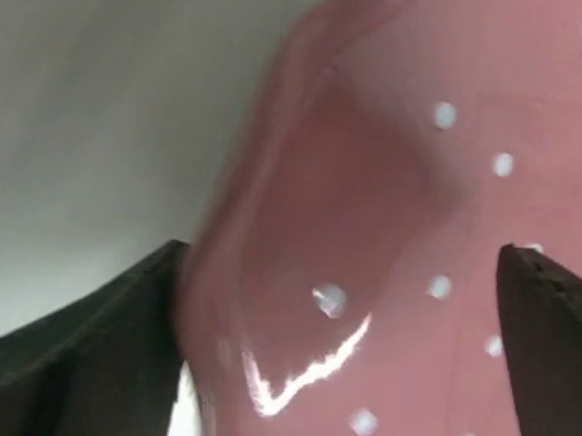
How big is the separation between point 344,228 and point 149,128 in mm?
51

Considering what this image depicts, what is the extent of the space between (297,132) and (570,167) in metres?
0.074

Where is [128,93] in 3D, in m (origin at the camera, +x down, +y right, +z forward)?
(-0.028, -0.036, 0.150)

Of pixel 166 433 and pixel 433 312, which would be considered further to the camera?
pixel 433 312

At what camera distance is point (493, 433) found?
0.173 m

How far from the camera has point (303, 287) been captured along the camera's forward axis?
5.49 inches

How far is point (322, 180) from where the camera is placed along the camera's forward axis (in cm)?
13.6

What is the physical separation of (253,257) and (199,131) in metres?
0.040

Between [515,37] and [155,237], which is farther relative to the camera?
[155,237]

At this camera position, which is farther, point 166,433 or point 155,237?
point 155,237

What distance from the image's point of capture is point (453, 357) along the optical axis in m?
0.160

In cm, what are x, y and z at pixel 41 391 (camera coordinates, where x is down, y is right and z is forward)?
(1.9, -2.8, 7.8)

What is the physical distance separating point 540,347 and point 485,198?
0.152 feet

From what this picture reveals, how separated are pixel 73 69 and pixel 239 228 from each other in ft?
0.166

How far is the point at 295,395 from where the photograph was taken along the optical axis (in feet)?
0.476

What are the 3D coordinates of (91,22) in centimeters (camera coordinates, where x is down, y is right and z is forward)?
(-4.1, -4.1, 14.1)

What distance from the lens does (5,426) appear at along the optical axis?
0.231 ft

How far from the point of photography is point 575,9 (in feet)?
0.476

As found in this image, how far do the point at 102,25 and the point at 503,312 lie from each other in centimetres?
10.6

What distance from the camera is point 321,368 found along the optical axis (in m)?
0.146

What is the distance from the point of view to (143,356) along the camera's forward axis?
115 mm
